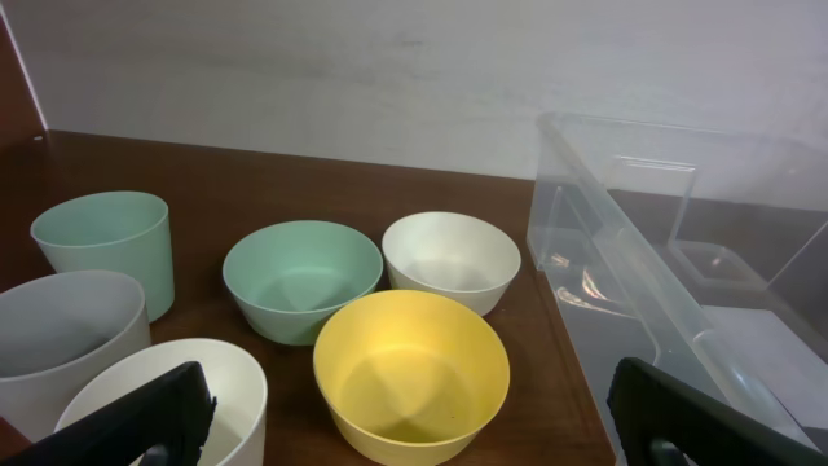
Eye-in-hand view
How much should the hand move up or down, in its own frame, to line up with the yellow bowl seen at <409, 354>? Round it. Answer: Down by 14 cm.
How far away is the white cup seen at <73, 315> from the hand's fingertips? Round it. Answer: 24 cm.
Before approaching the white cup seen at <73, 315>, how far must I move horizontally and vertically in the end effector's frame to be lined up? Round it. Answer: Left by 20 cm; down by 7 cm.
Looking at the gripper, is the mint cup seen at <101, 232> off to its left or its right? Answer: Left.
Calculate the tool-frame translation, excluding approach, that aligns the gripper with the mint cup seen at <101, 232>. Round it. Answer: Left by 24 cm; down by 6 cm.
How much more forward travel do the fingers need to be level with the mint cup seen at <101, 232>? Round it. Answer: 21 cm.
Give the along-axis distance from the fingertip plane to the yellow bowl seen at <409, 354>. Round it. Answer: 17 cm.
